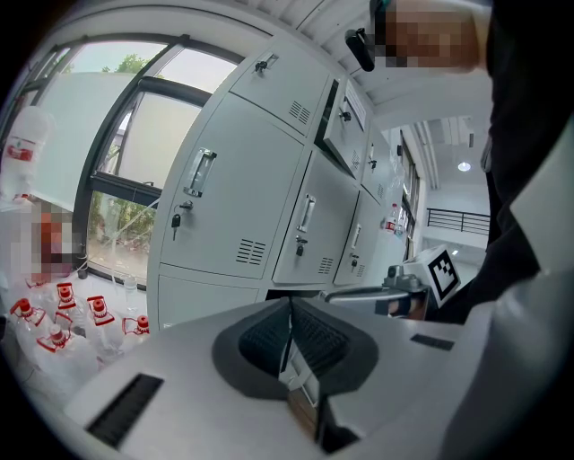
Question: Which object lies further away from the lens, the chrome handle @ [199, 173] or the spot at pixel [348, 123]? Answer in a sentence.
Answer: Comparing how far the chrome handle @ [199, 173] and the spot at pixel [348, 123] are from the camera, the farther is the spot at pixel [348, 123].

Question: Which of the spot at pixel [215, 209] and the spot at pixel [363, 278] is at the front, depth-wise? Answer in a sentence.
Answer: Of the two, the spot at pixel [215, 209] and the spot at pixel [363, 278], the one nearest the camera is the spot at pixel [215, 209].

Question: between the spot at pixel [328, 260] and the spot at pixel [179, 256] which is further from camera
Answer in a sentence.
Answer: Given the spot at pixel [328, 260] and the spot at pixel [179, 256], the farther one from the lens is the spot at pixel [328, 260].

